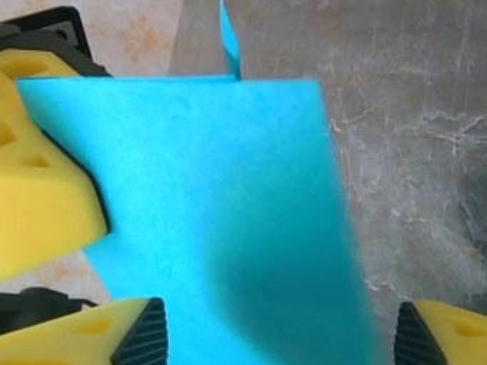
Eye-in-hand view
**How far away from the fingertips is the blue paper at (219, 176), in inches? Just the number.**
1.2

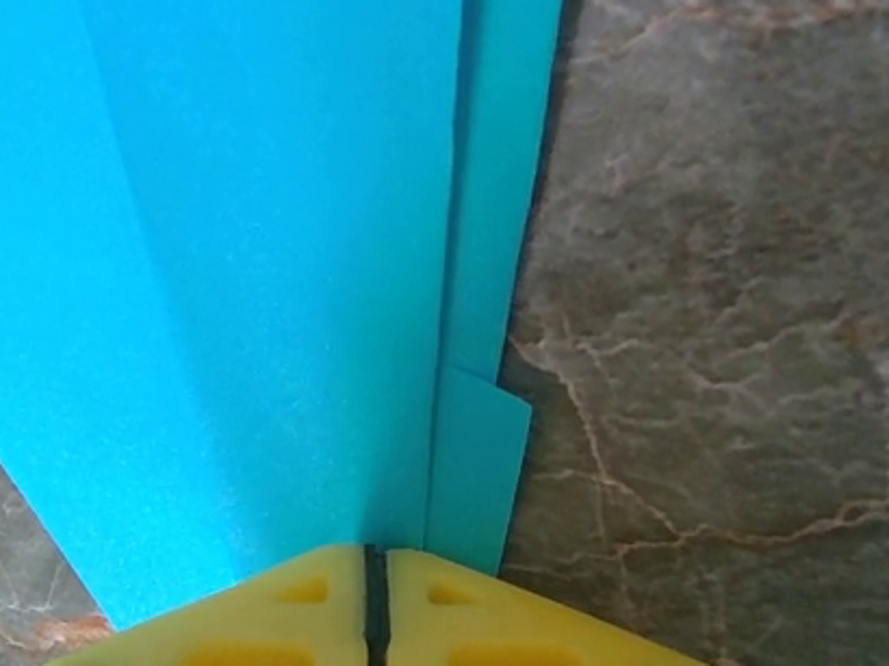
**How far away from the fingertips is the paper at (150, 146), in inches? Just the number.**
2.1

